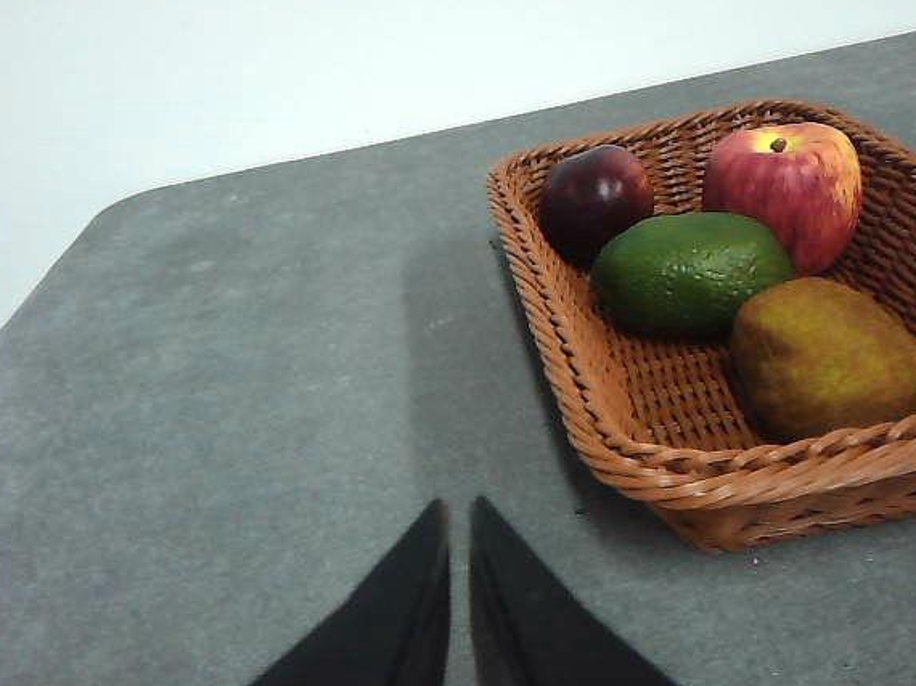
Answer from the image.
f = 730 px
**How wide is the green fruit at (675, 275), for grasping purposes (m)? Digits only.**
0.053

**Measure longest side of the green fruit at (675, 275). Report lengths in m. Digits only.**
0.084

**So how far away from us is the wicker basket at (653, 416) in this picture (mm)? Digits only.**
298

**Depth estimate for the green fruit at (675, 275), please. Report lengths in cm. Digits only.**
30.9

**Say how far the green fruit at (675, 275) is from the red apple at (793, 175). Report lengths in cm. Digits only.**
7.5

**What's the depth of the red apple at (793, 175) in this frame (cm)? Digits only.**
32.6

